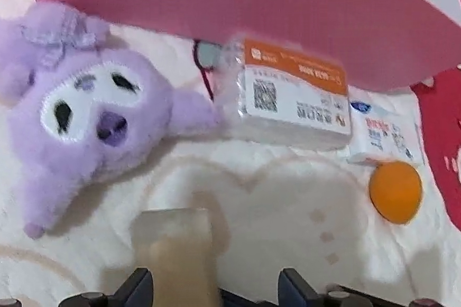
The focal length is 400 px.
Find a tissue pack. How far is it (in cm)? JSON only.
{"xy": [289, 97], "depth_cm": 21.6}
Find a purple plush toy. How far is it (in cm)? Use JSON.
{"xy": [93, 113], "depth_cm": 15.5}
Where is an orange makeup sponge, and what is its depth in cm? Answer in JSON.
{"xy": [394, 189], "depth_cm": 25.3}
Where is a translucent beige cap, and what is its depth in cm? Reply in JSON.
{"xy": [180, 276], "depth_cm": 15.9}
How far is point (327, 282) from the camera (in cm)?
23.7
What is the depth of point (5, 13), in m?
0.172
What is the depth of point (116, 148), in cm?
16.2
